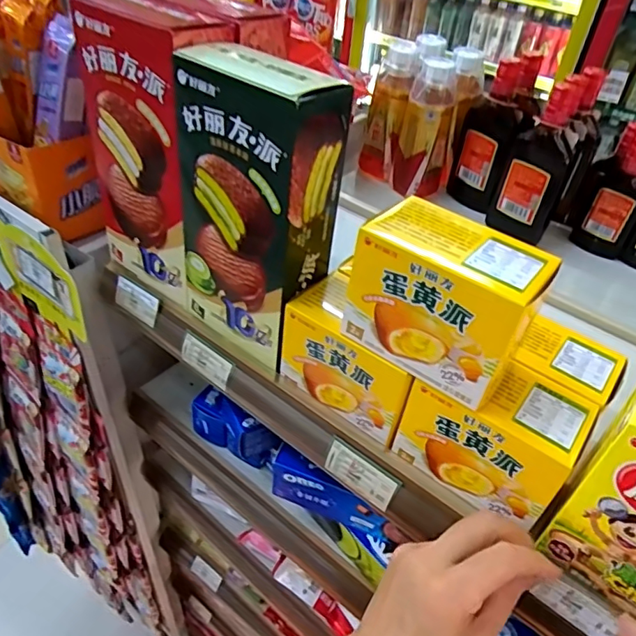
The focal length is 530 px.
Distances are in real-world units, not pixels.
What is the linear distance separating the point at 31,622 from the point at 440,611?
63.50 inches

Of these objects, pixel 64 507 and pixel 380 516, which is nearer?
pixel 380 516

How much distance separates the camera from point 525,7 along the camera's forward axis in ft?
6.065

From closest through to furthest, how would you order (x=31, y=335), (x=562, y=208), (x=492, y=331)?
1. (x=492, y=331)
2. (x=31, y=335)
3. (x=562, y=208)

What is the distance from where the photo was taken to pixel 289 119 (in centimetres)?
30.8

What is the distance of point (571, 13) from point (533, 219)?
1503mm

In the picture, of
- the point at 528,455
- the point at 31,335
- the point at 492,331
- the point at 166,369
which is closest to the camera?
the point at 492,331

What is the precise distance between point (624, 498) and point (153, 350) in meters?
0.543

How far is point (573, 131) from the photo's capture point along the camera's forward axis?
648mm

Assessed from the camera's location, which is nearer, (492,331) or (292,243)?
(492,331)

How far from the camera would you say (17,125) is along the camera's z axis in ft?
1.769

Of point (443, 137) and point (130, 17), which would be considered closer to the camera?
point (130, 17)

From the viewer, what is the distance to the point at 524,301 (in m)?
0.277

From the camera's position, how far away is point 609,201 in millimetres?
680

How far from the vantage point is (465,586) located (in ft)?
0.910

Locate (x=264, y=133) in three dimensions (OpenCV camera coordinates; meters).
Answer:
(-0.033, -0.114, 0.326)

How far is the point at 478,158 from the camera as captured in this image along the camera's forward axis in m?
0.745

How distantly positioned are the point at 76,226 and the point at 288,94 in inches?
13.98

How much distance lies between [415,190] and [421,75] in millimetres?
155

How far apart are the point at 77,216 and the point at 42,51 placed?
0.519 ft

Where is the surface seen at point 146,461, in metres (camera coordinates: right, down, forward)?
(-0.252, 0.211, 0.775)

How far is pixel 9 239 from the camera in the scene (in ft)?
1.746

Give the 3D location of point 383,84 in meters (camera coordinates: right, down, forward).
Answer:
(0.094, -0.332, 0.749)
